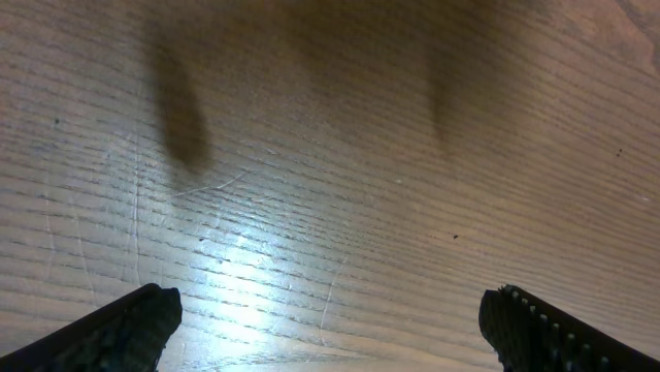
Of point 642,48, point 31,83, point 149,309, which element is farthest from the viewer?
point 642,48

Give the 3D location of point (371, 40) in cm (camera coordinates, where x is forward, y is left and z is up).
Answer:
(12.4, -1.4, 5.4)

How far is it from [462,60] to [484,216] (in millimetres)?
75

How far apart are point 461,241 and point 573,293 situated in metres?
0.093

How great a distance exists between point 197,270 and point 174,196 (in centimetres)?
3.4

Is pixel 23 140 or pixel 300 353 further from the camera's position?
pixel 300 353

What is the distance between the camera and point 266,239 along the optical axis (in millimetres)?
144

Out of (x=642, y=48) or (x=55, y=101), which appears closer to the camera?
(x=55, y=101)

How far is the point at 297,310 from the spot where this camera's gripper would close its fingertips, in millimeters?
71

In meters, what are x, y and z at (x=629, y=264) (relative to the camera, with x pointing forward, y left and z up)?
(0.198, -0.177, -0.046)

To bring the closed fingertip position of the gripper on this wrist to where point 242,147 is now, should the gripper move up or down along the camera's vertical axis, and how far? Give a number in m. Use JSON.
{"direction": "up", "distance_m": 0.049}

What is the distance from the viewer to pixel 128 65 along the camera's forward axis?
4.39 inches

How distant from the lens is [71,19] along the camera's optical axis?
0.341ft

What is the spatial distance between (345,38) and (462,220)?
99 mm

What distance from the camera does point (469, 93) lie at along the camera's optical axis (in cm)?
13.9

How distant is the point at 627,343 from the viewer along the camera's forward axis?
22.5cm

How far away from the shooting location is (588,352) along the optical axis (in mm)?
63

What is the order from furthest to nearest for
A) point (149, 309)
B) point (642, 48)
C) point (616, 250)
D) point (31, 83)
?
1. point (616, 250)
2. point (642, 48)
3. point (31, 83)
4. point (149, 309)

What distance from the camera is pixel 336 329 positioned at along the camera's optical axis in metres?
0.169

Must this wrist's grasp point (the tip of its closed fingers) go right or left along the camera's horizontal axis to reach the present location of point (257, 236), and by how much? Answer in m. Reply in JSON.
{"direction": "left", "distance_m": 0.031}

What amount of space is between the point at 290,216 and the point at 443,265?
0.083 meters

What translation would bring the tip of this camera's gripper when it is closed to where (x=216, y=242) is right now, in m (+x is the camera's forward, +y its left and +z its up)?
(0.044, 0.048, 0.010)

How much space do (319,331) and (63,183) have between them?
0.126m

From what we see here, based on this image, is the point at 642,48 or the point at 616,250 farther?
the point at 616,250

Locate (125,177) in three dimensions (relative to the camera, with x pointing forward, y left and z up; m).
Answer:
(0.124, 0.077, 0.003)

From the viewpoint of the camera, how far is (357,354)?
6.99 inches

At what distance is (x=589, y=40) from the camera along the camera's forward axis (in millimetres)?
142
